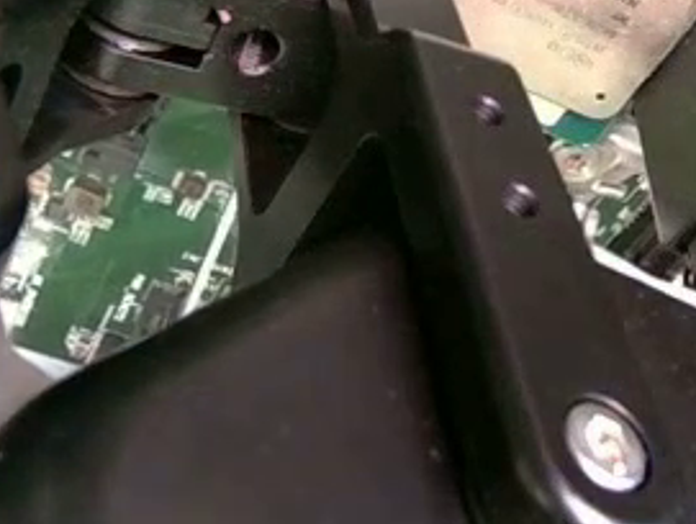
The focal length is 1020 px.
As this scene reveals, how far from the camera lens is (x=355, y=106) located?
9.8 centimetres

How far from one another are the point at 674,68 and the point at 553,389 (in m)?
0.098

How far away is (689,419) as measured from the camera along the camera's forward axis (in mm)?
81

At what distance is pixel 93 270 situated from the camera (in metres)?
0.219

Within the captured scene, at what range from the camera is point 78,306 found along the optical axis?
227 millimetres

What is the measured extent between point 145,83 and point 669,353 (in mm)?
59

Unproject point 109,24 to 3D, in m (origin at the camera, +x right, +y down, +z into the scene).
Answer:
(-0.024, -0.024, 0.106)

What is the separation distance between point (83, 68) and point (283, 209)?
2.5cm

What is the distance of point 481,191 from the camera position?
3.15 inches

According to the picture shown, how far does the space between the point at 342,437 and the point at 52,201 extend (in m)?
0.150

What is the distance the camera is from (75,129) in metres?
0.104

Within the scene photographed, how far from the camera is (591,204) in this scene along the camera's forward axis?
0.626ft

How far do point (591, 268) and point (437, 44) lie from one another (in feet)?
0.088

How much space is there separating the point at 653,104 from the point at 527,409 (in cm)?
10.1

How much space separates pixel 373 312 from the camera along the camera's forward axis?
7.6 centimetres

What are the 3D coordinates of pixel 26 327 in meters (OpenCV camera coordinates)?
(-0.068, 0.013, 0.234)

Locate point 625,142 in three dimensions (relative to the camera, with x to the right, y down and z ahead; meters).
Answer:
(0.049, -0.021, 0.177)

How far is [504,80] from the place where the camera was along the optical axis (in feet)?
0.307
